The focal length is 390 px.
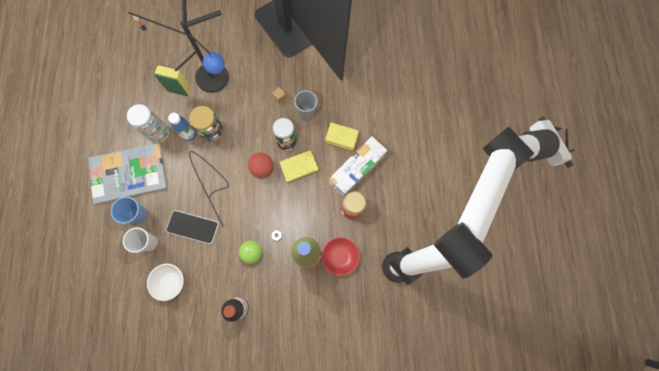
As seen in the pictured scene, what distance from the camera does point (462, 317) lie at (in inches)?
45.75

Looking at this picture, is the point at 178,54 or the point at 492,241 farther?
the point at 178,54

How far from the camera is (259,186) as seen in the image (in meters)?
1.239

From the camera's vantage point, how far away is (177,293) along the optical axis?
1.124 m

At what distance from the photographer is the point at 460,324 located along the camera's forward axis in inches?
45.57

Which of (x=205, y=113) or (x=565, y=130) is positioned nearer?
(x=565, y=130)

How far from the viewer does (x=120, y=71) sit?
1.318 metres

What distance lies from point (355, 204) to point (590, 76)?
3.173 ft

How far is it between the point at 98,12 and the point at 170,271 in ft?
3.090

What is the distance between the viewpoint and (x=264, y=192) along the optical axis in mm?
1235

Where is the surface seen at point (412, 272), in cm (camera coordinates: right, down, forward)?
(20.2, 21.3, 95.7)

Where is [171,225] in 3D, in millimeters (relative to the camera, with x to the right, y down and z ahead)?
(-482, 123, 1196)

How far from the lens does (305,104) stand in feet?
4.194

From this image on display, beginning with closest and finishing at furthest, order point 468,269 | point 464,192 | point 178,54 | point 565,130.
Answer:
point 468,269 < point 565,130 < point 464,192 < point 178,54

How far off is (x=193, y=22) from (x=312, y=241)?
660 millimetres

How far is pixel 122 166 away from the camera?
123.1 centimetres

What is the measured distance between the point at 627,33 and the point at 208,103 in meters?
1.495
